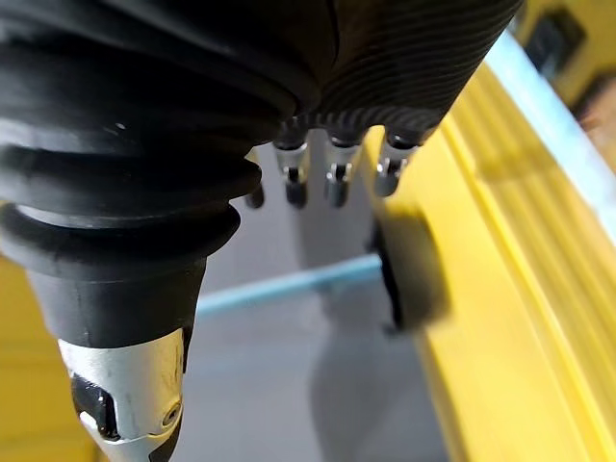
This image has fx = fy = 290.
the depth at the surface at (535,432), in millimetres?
From the viewpoint of this photo, the surface at (535,432) is 183 mm away.
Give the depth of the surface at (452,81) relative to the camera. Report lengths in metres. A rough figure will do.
In camera coordinates, the surface at (452,81) has a depth of 0.08 m.
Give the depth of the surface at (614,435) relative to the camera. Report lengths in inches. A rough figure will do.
Looking through the camera, the surface at (614,435) is about 6 in away.
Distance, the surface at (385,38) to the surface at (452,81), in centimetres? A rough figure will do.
The surface at (452,81) lies at a distance from the surface at (385,38) of about 3 cm.
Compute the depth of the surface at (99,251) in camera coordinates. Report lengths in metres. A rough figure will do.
From the viewpoint of this photo, the surface at (99,251) is 0.05 m away.
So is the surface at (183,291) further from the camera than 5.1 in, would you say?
Nope.
